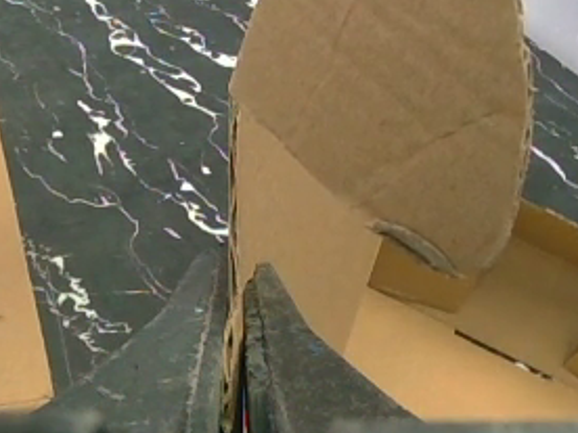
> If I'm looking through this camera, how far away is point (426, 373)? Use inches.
around 17 inches
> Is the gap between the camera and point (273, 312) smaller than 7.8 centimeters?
nope
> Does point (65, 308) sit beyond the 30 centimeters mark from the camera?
yep
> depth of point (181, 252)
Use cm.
around 45 centimeters
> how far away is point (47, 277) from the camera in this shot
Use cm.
around 41 centimeters
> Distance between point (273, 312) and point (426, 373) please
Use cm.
around 34 centimeters
